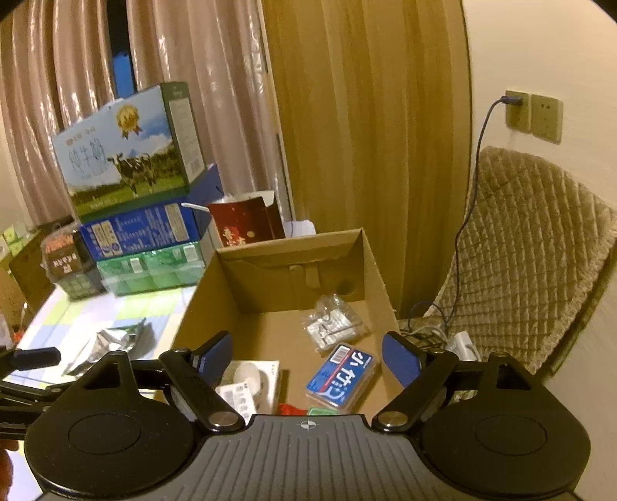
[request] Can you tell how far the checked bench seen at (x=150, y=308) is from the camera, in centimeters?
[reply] 50.6 centimeters
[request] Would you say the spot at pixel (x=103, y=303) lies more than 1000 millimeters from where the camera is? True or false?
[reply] False
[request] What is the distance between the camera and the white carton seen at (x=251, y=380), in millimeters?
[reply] 319 millimeters
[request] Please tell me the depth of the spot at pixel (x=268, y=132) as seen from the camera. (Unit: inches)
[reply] 51.2 inches
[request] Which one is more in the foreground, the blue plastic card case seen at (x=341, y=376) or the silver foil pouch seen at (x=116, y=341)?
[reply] The blue plastic card case
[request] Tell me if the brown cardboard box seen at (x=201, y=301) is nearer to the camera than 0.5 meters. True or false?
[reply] True
